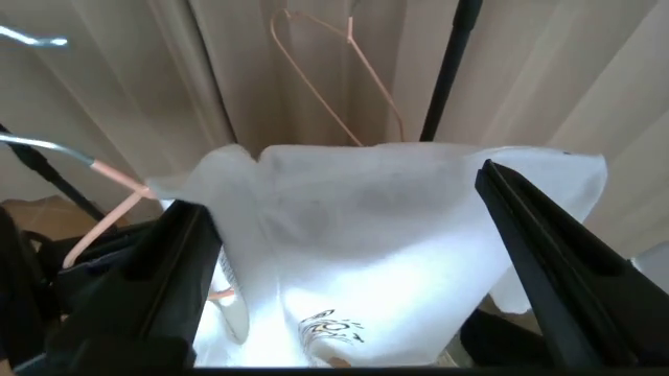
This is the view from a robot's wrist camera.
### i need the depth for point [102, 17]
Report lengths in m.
0.607 m.

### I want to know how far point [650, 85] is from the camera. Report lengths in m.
0.632 m.

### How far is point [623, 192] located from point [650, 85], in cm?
43.1 cm.

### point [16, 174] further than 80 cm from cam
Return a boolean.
True

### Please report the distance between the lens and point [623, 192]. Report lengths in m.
0.939 m.

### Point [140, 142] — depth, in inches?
35.3 in.

